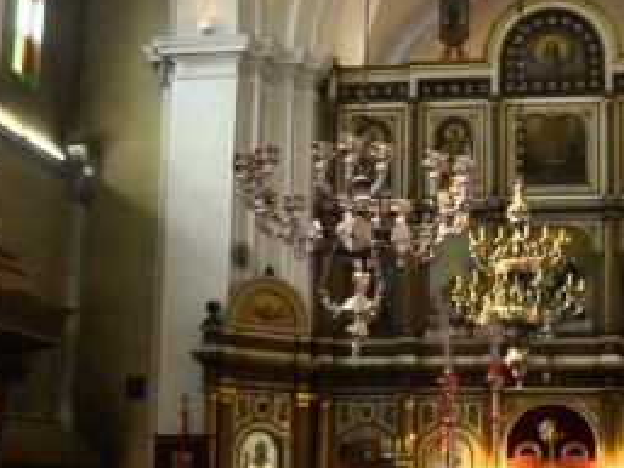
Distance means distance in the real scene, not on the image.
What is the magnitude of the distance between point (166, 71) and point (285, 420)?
4.86 m

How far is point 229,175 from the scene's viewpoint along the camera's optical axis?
54.7 feet

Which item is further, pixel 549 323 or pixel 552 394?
pixel 552 394

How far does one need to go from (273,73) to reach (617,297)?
5.55 meters

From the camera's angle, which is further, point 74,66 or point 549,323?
point 74,66

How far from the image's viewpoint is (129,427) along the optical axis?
16.4 metres

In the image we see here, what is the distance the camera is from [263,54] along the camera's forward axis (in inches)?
676

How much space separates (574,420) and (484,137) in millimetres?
4178

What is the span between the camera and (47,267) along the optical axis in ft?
53.6

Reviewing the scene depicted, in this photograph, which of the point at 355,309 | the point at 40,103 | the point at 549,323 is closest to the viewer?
the point at 355,309

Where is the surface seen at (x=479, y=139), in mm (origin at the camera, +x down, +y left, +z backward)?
(-1337, -2358, -17913)

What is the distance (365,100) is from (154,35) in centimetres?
303

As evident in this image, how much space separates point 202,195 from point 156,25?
2.58 metres

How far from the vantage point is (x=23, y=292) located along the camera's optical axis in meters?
8.13

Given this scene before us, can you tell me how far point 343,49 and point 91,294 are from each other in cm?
721

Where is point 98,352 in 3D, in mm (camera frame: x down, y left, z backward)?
(1550, 2740, -16819)

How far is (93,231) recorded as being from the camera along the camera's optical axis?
1724 centimetres

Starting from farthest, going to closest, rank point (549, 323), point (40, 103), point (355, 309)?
point (40, 103), point (549, 323), point (355, 309)

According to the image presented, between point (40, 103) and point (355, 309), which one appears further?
point (40, 103)

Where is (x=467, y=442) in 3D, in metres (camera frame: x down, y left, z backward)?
(2.85, -2.11, -17.14)

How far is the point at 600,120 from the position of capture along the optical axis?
17.6 meters

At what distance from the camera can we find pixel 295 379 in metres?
16.7

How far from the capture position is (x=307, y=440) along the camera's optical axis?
16.9 metres
